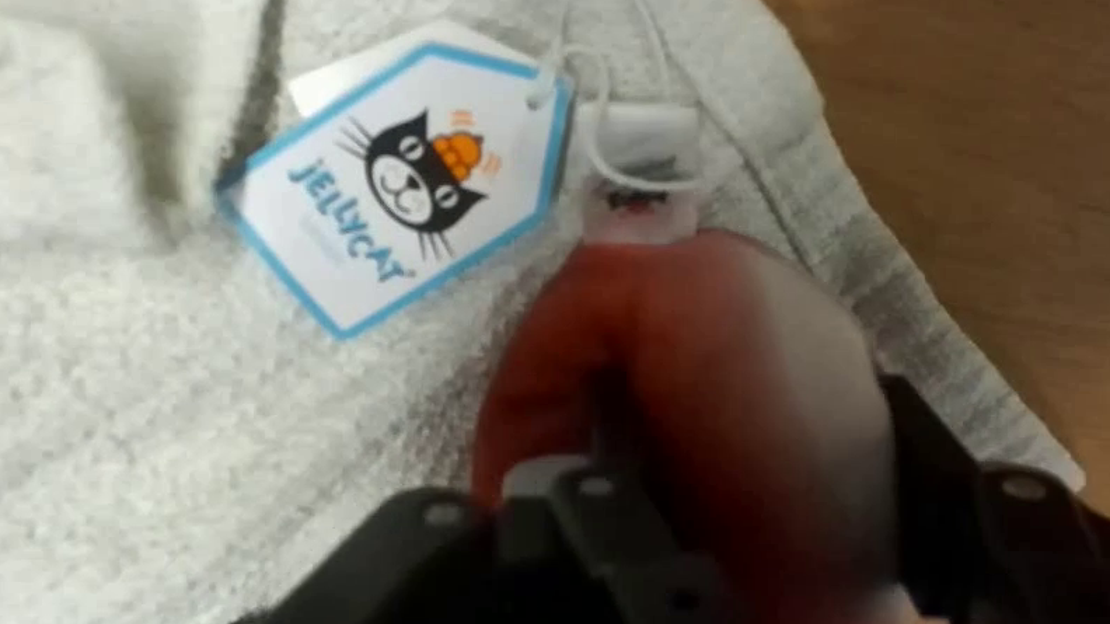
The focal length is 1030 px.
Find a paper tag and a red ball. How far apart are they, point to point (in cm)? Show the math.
Paper tag: pixel (398, 197), depth: about 15.6 cm
Red ball: pixel (719, 375), depth: about 14.2 cm
Gap across the image: about 5.3 cm
Depth gap = 15.6 - 14.2 = 1.4 cm
Straight-line distance = sqrt(gap across the image^2 + depth gap^2) = sqrt(5.3^2 + 1.4^2) = 5.5 cm
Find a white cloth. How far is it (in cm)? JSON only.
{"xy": [84, 418], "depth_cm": 15.6}
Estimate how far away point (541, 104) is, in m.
0.156
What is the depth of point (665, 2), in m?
0.159
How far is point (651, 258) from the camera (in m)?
0.156
